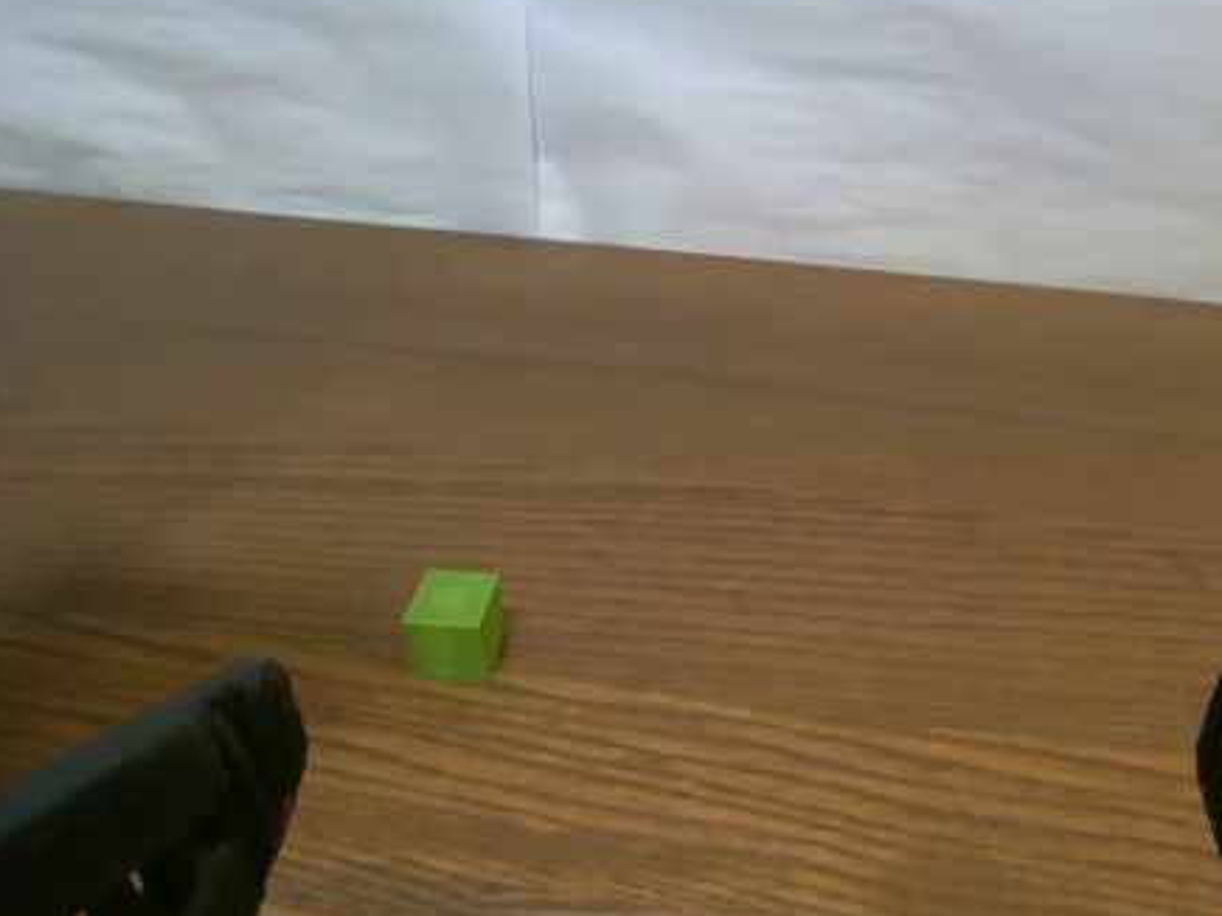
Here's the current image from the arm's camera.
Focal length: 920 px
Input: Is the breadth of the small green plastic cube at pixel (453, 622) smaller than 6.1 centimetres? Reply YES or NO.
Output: YES.
